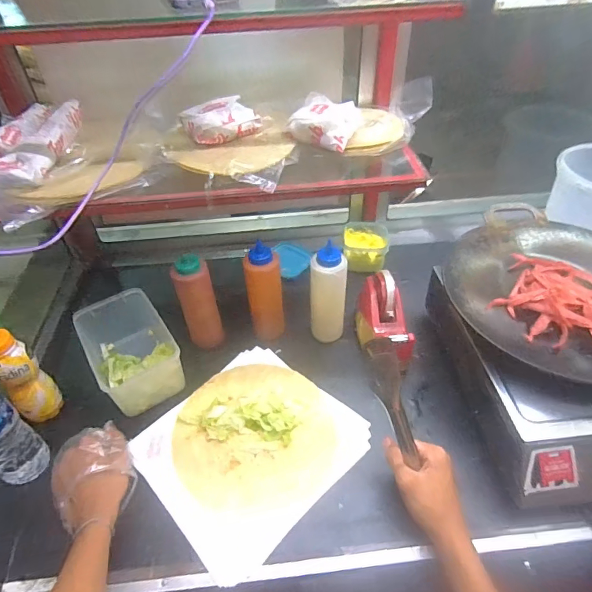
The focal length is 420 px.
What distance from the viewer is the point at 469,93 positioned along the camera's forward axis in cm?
147.8

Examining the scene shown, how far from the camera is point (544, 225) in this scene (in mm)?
739

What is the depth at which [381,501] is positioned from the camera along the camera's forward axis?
591 mm

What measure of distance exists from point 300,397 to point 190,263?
0.29m

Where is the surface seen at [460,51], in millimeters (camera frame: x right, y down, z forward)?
(563, -836, 1424)

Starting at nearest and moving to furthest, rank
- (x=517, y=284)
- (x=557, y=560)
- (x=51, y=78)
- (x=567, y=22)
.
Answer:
1. (x=557, y=560)
2. (x=517, y=284)
3. (x=51, y=78)
4. (x=567, y=22)

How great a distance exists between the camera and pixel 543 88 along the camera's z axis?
129.5 centimetres

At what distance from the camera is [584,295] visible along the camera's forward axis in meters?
0.62

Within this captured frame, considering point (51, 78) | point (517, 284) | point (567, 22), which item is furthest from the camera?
point (567, 22)

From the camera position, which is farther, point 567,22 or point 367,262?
point 567,22

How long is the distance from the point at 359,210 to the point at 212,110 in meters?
0.43

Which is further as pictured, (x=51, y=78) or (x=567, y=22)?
(x=567, y=22)

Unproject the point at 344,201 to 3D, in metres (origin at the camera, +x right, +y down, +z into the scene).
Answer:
(0.114, -0.223, 0.980)

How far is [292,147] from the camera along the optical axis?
650 millimetres

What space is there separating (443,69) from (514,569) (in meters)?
1.53

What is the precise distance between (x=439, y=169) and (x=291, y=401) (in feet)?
4.42

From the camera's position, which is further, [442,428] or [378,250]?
[378,250]

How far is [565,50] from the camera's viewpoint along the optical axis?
1202 millimetres

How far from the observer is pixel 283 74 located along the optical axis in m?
0.81

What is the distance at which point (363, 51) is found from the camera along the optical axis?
74.6 centimetres

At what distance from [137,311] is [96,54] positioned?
50.8 cm

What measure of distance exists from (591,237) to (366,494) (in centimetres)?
56.3

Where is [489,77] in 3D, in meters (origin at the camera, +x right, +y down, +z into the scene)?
(0.651, -0.734, 1.396)
